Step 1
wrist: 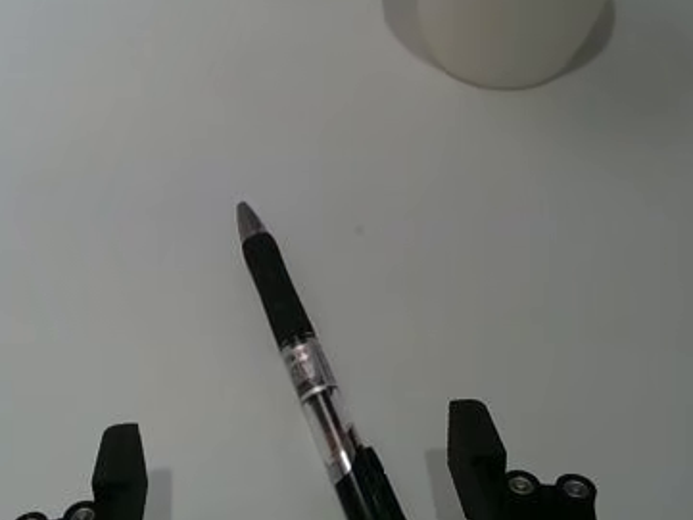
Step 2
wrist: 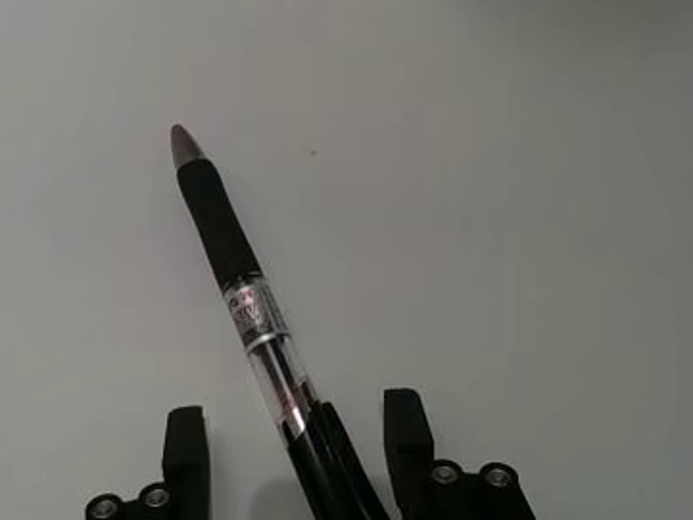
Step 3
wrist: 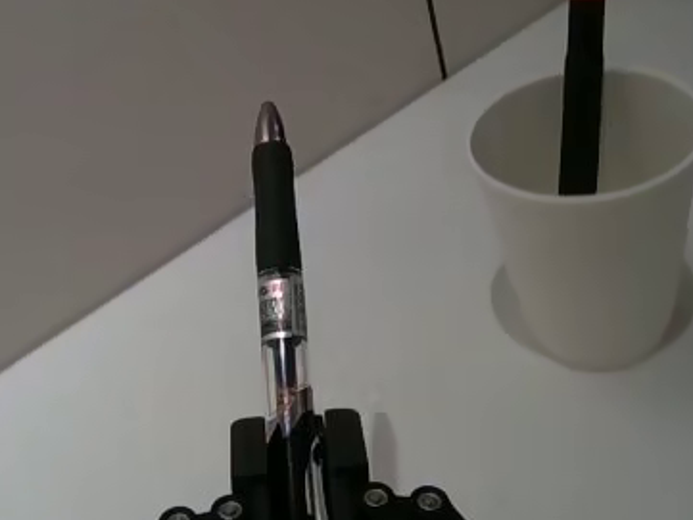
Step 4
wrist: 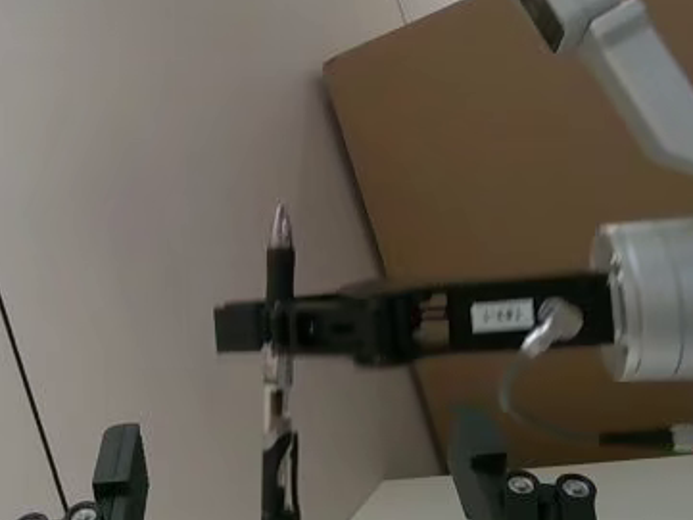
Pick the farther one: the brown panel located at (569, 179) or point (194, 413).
The brown panel located at (569, 179)
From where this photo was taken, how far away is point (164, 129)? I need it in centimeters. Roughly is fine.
70 cm
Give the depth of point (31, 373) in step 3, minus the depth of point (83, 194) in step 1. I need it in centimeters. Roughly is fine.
10 cm
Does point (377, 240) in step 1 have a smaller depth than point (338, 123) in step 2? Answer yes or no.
No
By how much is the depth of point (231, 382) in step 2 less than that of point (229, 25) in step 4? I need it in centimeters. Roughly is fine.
63 cm
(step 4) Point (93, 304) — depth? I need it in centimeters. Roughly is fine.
58 cm
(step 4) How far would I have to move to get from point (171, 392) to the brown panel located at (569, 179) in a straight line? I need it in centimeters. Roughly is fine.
51 cm
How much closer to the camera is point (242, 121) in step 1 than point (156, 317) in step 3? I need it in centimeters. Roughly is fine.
9 cm
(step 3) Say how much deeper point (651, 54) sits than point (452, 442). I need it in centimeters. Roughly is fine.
14 cm
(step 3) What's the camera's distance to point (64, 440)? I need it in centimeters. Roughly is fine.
35 cm
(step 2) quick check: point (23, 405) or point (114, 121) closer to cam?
Point (23, 405)
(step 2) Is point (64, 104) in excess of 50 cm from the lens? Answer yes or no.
No
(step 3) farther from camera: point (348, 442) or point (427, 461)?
Point (427, 461)
